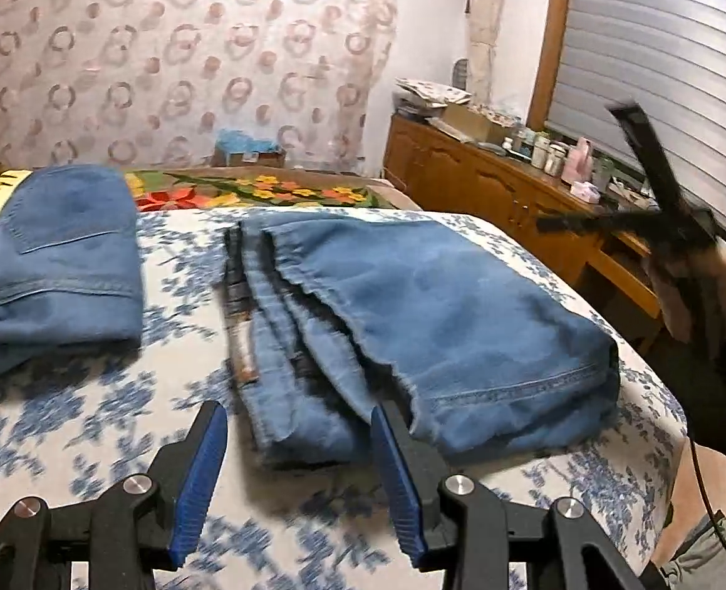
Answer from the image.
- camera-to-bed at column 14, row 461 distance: 5.1 in
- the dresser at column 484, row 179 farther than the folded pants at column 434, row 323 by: 56.4 in
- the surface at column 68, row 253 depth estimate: 8.4 in
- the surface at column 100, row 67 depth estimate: 51.3 in
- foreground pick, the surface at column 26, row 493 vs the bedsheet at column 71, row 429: The surface at column 26, row 493
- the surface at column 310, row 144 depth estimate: 80.5 in
